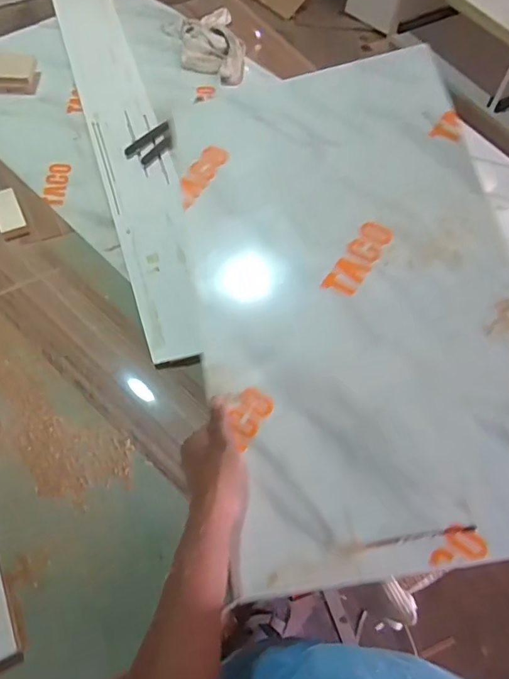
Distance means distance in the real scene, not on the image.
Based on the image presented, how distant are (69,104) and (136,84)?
0.157m

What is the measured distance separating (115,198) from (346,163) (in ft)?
1.562

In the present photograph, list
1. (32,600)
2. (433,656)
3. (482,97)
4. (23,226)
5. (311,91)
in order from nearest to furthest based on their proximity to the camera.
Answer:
(32,600) < (311,91) < (23,226) < (433,656) < (482,97)

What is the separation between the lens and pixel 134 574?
2.087ft

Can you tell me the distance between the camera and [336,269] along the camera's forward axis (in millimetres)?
628

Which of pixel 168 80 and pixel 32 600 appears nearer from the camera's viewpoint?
pixel 32 600

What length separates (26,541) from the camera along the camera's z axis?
0.619m

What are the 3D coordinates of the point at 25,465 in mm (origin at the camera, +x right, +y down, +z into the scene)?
(-322, 180, 671)

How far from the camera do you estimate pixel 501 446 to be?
51.5 cm

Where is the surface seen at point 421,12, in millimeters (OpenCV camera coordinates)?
(594, -1149, 1815)

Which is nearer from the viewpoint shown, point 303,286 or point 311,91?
point 303,286

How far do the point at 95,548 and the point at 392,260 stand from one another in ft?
1.799

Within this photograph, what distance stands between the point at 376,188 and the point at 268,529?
0.459 metres

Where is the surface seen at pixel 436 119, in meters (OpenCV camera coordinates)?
(0.258, -0.308, 0.711)

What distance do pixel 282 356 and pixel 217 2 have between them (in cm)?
125.0

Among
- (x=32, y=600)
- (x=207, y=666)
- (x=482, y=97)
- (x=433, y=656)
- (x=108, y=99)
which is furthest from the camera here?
(x=482, y=97)

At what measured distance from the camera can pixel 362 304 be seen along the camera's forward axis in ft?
1.985

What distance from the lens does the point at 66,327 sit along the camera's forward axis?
80.3 cm

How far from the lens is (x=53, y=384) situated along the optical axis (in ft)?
2.455

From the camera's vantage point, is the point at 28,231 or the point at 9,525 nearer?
the point at 9,525

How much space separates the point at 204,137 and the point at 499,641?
5.032 ft

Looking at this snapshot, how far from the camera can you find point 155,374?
756mm

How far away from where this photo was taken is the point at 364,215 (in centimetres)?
66.2
